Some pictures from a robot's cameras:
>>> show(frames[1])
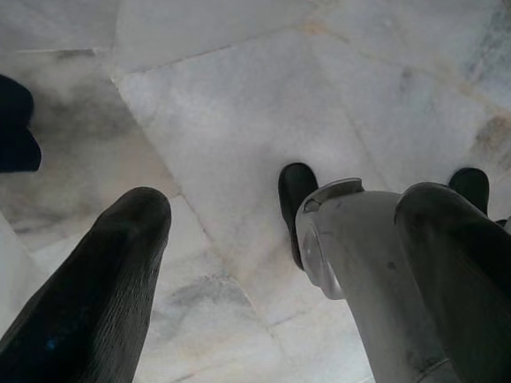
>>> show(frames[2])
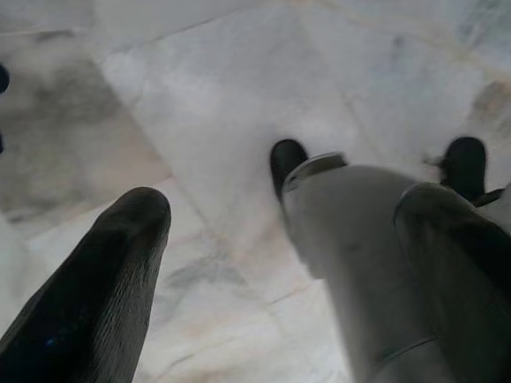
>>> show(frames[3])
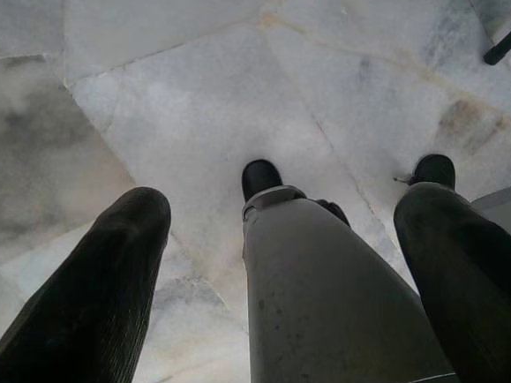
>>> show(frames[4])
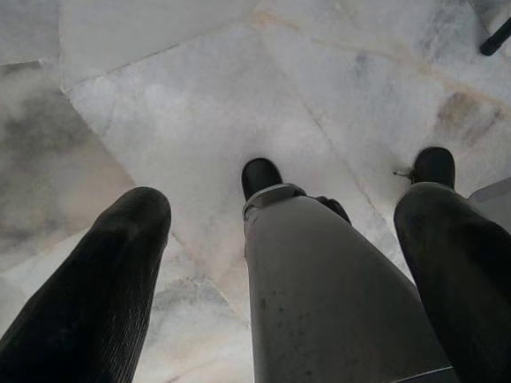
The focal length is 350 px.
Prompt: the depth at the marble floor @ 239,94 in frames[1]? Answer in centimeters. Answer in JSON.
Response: {"result_cm": 59.0}

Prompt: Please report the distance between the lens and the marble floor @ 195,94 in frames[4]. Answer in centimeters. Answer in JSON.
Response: {"result_cm": 57.4}

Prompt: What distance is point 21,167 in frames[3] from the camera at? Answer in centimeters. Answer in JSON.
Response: {"result_cm": 59.3}

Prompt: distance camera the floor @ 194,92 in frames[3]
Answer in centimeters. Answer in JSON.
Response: {"result_cm": 57.5}

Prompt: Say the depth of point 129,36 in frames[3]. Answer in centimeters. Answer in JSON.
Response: {"result_cm": 56.0}

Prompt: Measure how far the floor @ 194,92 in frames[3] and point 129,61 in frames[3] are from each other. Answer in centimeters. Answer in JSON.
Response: {"result_cm": 11.5}

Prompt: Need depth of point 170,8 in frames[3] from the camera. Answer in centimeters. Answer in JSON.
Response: {"result_cm": 55.3}

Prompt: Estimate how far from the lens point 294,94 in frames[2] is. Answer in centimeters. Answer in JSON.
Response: {"result_cm": 57.6}

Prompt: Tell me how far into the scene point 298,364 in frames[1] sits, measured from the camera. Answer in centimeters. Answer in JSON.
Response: {"result_cm": 66.0}

